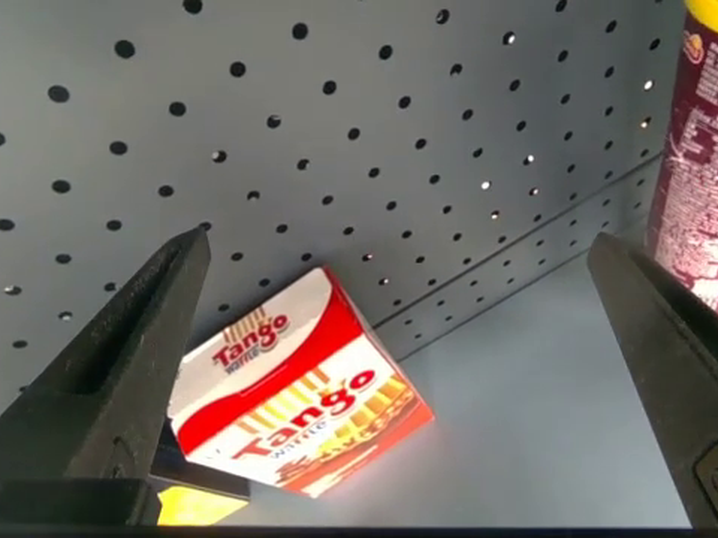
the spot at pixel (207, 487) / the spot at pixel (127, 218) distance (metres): 0.187
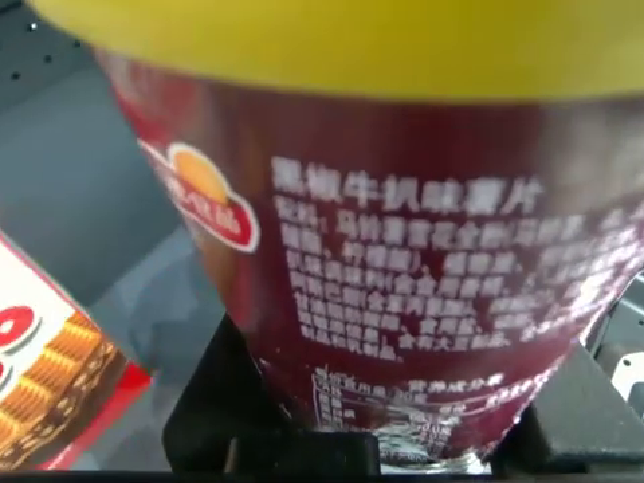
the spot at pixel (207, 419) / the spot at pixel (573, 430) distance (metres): 0.060
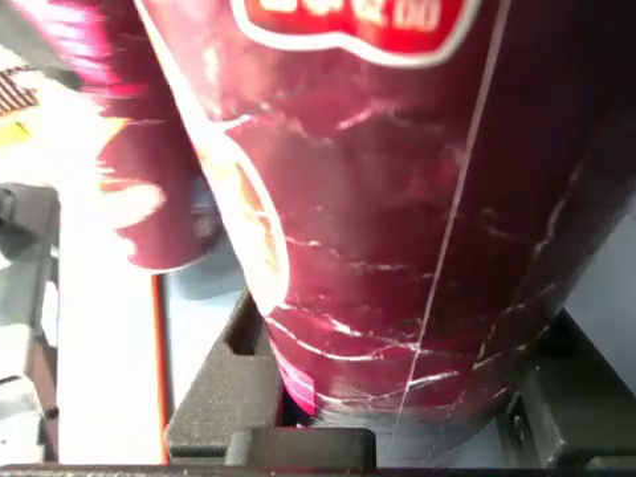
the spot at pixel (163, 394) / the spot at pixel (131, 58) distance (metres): 0.168
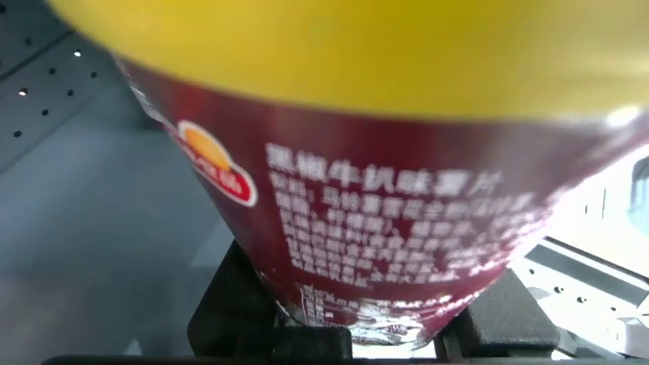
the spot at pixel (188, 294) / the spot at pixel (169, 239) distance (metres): 0.043
